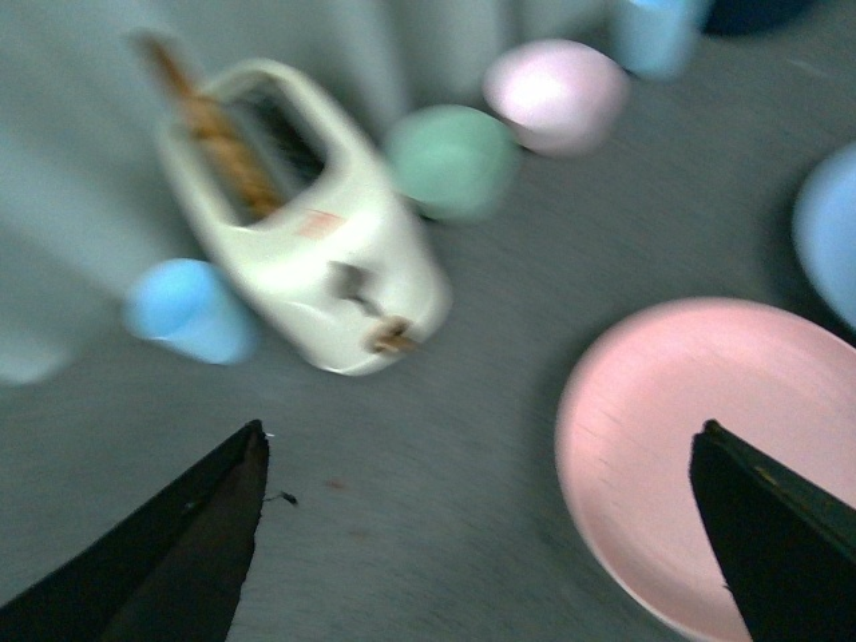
side offset from the gripper to the pink plate seen at (744, 364): 23 cm to the right.
approach-axis distance from the gripper tips to the pink plate seen at (744, 364): 25 cm.
